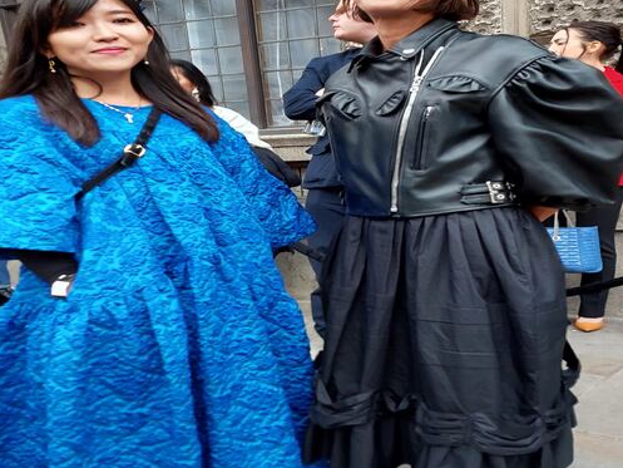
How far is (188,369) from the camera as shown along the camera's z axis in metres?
1.73

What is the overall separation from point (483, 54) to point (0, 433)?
161 cm

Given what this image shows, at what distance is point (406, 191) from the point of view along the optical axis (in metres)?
1.74

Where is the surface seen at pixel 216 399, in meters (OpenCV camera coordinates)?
(-0.25, 0.44, 1.81)

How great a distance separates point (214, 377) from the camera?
180 cm

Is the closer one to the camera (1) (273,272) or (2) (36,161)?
(2) (36,161)

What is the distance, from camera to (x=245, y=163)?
6.88 feet

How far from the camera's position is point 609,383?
314cm

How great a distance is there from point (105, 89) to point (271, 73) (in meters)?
3.59

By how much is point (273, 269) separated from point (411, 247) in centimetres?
47

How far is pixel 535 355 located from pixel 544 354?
32mm

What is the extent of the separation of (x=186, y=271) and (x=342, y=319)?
1.45 feet

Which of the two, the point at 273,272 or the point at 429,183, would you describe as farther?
the point at 273,272

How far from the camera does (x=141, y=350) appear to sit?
170 centimetres

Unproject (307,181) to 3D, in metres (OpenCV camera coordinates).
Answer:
(-0.02, -0.26, 3.48)

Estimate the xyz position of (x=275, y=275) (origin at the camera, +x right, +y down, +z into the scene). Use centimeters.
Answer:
(-11, 12, 204)

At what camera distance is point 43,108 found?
5.72ft

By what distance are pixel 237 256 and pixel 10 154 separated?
62cm

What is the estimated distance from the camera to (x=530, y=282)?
170 centimetres

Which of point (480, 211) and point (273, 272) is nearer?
point (480, 211)

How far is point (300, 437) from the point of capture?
2.03m
